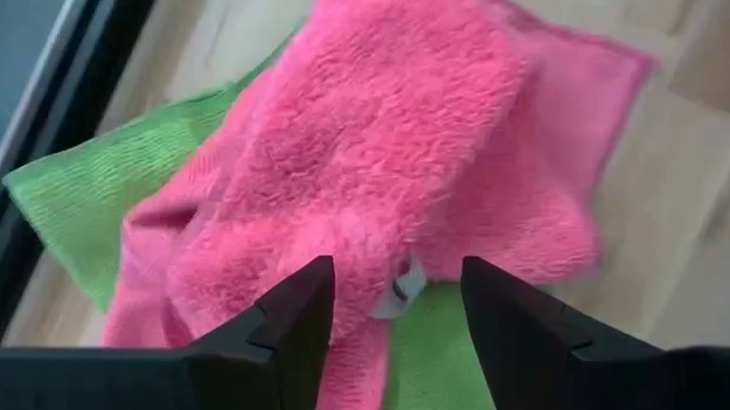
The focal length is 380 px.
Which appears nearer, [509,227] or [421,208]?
[421,208]

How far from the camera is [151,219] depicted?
0.144m

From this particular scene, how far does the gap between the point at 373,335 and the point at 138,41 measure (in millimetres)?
176

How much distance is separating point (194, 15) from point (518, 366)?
0.644ft

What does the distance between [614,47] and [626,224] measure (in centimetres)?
7.7

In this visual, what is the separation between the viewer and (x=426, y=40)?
123mm

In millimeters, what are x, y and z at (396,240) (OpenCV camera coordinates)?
(10, 11, 119)

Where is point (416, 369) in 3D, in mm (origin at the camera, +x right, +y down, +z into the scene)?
(22, 72, 163)

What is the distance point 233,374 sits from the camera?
43mm

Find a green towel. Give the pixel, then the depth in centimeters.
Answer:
(87, 195), 15.8 centimeters

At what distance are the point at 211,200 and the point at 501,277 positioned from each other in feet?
0.326

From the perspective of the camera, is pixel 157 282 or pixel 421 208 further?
pixel 157 282

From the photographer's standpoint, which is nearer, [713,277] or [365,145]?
[365,145]

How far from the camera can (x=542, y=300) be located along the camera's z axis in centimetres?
7.6

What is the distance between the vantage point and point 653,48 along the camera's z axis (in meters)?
0.163

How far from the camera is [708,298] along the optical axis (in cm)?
15.8

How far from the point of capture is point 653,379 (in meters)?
0.044

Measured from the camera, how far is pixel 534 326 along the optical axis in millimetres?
68
